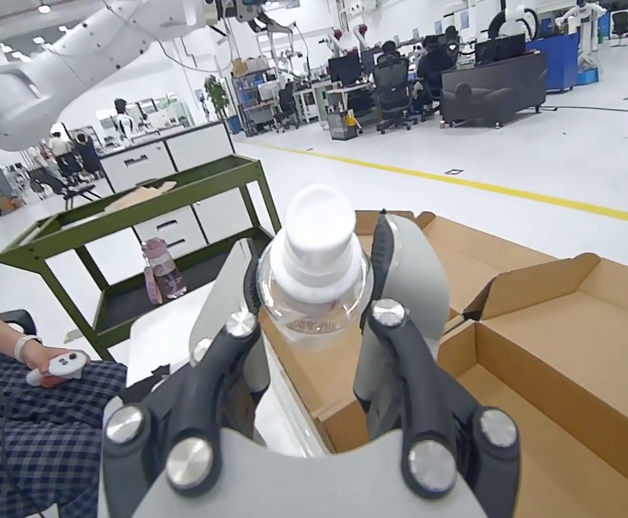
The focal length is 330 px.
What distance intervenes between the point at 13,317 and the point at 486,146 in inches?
136.79

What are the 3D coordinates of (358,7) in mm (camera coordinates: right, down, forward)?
(870, -5097, 6130)

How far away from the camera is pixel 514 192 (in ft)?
6.62

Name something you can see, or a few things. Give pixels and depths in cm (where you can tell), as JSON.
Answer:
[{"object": "white cap", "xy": [316, 234]}, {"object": "green metal cart", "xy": [141, 217], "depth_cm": 89.9}]

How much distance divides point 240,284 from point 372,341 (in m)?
0.05

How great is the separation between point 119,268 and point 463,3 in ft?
15.37

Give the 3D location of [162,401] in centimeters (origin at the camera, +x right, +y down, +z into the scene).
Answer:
(-3.7, 3.4, 7.9)

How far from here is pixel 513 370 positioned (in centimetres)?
34.4

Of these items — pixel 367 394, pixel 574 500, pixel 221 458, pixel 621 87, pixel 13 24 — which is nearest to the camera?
pixel 221 458

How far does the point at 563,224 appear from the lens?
158.8 cm

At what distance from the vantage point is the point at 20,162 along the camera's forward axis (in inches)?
213.66

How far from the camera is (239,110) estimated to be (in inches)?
243.65

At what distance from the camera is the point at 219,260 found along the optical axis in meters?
1.30

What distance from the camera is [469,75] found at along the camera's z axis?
332.8cm

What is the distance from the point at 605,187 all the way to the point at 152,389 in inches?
96.81

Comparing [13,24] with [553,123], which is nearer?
[553,123]

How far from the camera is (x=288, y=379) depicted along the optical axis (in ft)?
1.37

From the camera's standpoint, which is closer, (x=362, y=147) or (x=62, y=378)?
(x=62, y=378)
